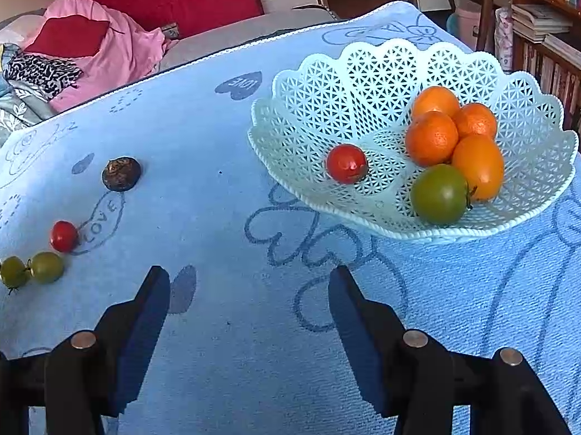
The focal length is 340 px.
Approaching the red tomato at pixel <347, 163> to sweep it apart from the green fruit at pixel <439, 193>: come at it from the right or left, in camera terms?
Right
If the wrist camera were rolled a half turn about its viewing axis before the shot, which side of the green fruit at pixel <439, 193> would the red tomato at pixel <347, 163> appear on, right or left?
Right
